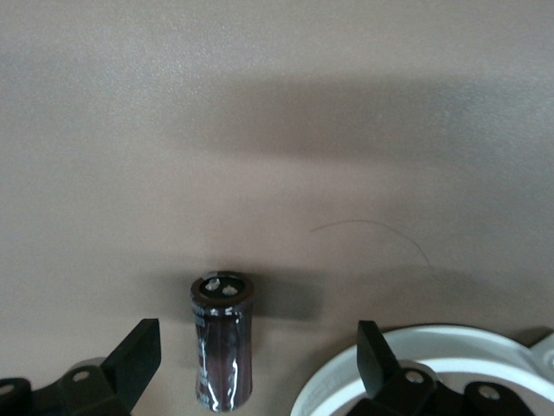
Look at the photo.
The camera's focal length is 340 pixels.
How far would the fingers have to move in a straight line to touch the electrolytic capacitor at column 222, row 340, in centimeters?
2.3 cm
